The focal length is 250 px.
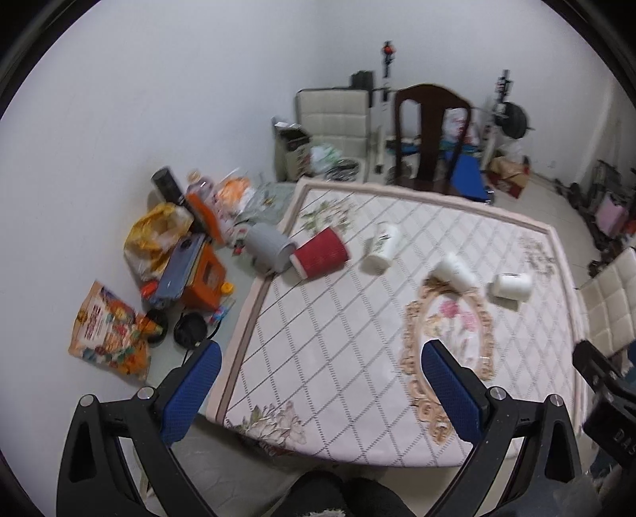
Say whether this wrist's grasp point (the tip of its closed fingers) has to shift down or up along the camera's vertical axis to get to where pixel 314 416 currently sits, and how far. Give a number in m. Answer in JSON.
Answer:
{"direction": "down", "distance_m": 0.232}

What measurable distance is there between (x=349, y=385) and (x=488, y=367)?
0.296 m

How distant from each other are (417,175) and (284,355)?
1.186 metres

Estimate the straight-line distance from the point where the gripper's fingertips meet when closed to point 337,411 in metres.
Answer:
0.344

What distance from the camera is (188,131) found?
53.7 cm

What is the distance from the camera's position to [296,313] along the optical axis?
510 mm

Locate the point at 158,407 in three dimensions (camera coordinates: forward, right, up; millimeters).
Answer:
(62, -58, -49)

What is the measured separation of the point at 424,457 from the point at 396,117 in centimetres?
129.9

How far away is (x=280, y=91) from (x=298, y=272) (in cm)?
102.4

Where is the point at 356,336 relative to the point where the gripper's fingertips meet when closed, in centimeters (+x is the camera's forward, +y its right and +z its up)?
(33.8, 7.3, -9.6)

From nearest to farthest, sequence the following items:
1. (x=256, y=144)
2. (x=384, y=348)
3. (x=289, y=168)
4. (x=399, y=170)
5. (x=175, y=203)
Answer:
(x=384, y=348)
(x=175, y=203)
(x=256, y=144)
(x=289, y=168)
(x=399, y=170)

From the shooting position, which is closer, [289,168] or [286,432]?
[286,432]

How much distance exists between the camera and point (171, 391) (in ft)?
0.236

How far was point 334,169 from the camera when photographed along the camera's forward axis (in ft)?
4.161

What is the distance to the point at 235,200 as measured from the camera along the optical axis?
68.3cm

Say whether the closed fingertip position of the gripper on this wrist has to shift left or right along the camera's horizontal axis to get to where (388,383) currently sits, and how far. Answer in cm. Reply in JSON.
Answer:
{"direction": "right", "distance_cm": 12.8}

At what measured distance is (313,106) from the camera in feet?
3.832

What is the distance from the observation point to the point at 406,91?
34.54 inches

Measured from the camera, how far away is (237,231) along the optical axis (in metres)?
0.654

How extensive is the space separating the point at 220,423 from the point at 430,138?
140.7 centimetres

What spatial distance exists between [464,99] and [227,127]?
1092 mm

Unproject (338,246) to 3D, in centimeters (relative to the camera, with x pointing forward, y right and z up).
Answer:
(50.6, 3.9, 4.8)

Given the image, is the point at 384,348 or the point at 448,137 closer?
the point at 384,348

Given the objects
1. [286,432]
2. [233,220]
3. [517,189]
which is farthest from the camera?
[517,189]

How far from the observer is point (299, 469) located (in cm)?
53.8

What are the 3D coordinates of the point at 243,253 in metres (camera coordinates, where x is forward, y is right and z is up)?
(0.618, -0.200, 0.043)
